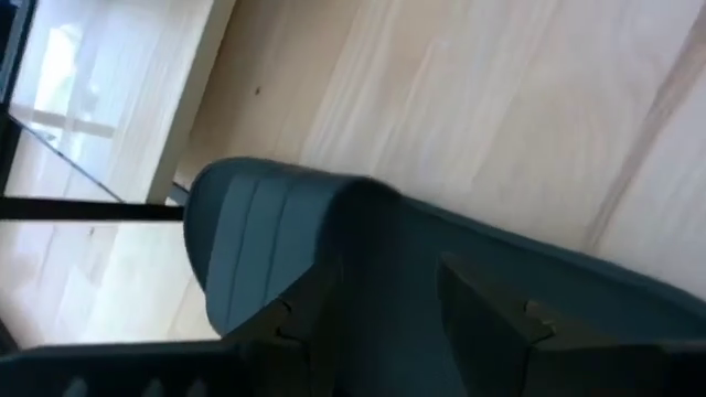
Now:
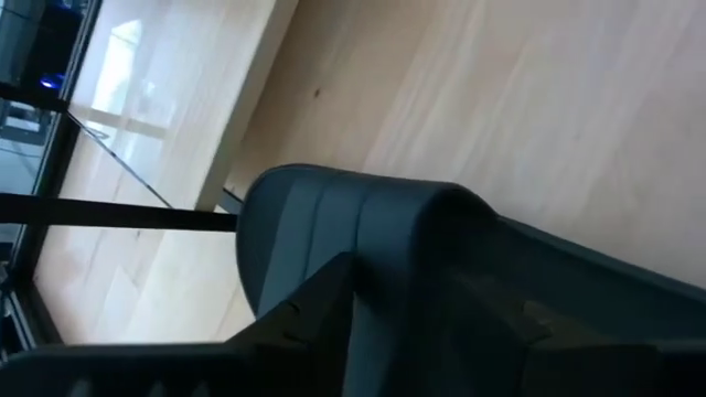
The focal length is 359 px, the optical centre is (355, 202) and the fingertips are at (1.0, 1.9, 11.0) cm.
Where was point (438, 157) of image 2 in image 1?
[362, 145]
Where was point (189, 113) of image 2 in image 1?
[136, 111]
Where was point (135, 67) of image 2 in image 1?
[77, 68]
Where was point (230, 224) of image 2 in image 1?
[177, 216]
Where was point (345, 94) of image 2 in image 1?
[283, 90]
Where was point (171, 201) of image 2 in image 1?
[122, 196]
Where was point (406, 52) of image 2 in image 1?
[333, 52]
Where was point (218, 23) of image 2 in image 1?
[161, 24]
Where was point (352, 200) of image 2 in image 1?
[279, 192]
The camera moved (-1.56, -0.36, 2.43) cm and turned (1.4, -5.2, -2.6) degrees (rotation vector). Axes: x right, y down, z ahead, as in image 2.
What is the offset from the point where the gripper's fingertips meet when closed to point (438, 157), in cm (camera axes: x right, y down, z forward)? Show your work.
Match in image 1: (362, 145)
Lens distortion: small
Without the rotation = (362, 145) rotated by (-1.4, 5.2, 2.6) degrees = (397, 155)
Disparity in x = 397 - 438 = -41 px
Pixels from centre = 397 - 355 = 42 px
Depth = (focal length * move right - pixels from centre * move ahead) / disparity = (359 * (-1.56) - 42 * 2.43) / (-41) = (-560.04 - 102.06) / (-41) = -662.1 / (-41) = 16.1 cm
Right of the camera = (x - centre x) * depth / focal length = (438 - 355) * 16.1 / 359 = 3.7 cm
Down from the camera = (y - centre y) * depth / focal length = (157 - 202) * 16.1 / 359 = -2.0 cm
Offset = (right, down, depth) - fingertips = (3.7, -2.0, 16.1) - (1.0, 1.9, 11.0) = (2.7, -3.9, 5.1) cm
If I closed now, would that point be between the fingertips? no
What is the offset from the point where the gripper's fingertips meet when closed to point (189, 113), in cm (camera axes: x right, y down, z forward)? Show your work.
Match in image 1: (136, 111)
Lens distortion: small
Without the rotation = (136, 111) rotated by (-1.4, 5.2, 2.6) degrees = (183, 116)
Disparity in x = 183 - 189 = -6 px, too small to triangulate
Depth ≈ 18.7 cm
Right of the camera ≈ -8.8 cm
Down from the camera ≈ -4.7 cm
Offset = (right, down, depth) - fingertips = (-8.8, -4.7, 18.7) - (1.0, 1.9, 11.0) = (-9.8, -6.6, 7.7) cm
If I closed now, would that point be between the fingertips? no
